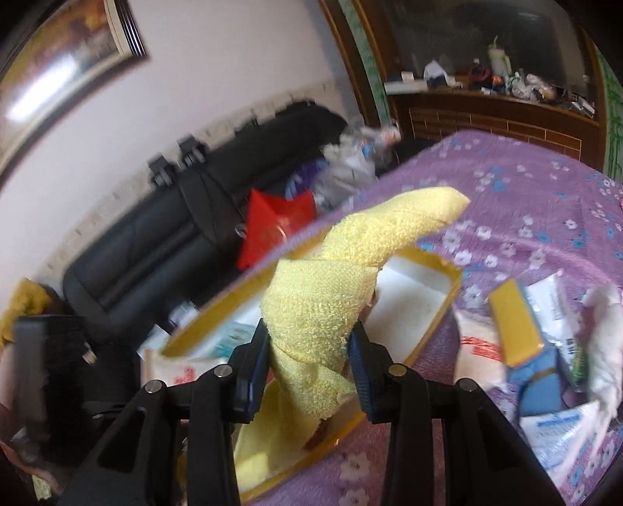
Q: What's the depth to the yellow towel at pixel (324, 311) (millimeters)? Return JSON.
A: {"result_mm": 93}
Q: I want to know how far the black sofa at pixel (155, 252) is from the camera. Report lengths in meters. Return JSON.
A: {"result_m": 0.900}
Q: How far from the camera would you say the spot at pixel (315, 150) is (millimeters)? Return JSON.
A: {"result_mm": 1220}
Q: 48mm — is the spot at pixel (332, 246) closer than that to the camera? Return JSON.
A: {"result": false}
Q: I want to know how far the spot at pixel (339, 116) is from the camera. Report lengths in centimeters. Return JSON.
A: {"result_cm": 128.7}
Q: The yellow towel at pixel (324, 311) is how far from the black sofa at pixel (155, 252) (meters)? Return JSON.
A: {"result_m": 1.065}
